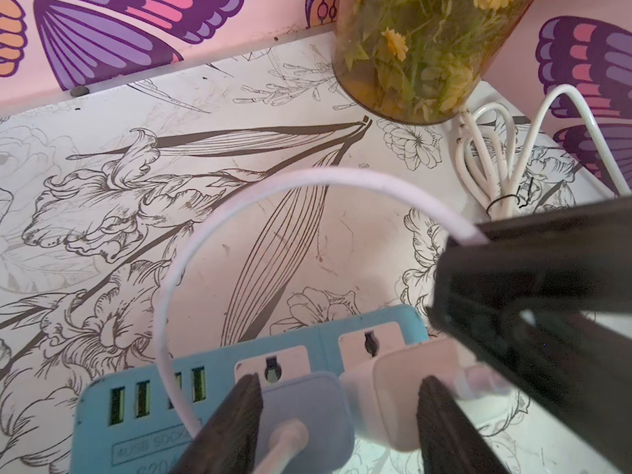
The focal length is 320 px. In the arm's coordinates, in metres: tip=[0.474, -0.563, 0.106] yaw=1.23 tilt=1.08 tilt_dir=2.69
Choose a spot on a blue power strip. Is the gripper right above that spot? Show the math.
Blue power strip: pixel (130, 437)
Spot straight below the gripper: (326, 403)
Error right in the picture ≈ -0.074 m
Error up in the picture ≈ -0.009 m
Picture right, in the arm's axes = (cos(yaw), sin(yaw)) = (cos(1.23), sin(1.23)) = (0.334, 0.942)
Picture up, in the arm's axes = (-sin(yaw), cos(yaw)) = (-0.942, 0.334)
Move = error right * picture right + error up * picture up = -0.074 * (0.334, 0.942) + (-0.009) * (-0.942, 0.334) = (-0.016, -0.073) m
Target = tip + move = (0.474, -0.563) + (-0.016, -0.073) = (0.458, -0.636) m
Length of the move = sqrt((-0.016)^2 + (-0.073)^2) = 0.075 m
Lined up (within 0.02 m)? 0.075 >= 0.02, so no
